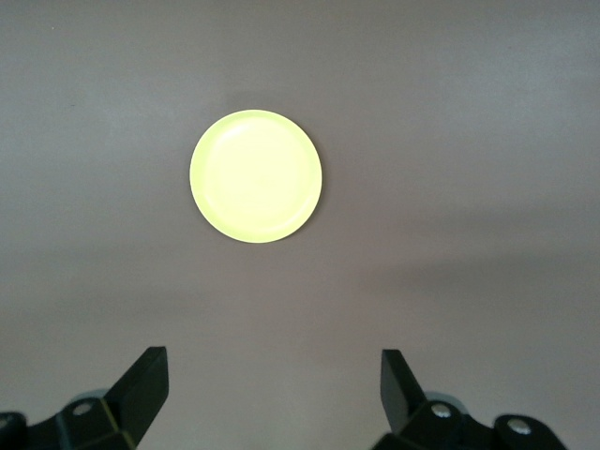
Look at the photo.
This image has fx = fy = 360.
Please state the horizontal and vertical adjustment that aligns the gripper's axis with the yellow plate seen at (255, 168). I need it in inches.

2.1 in left and 4.0 in up

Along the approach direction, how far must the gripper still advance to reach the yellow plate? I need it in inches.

14.4 in

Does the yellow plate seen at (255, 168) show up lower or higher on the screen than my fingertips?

higher

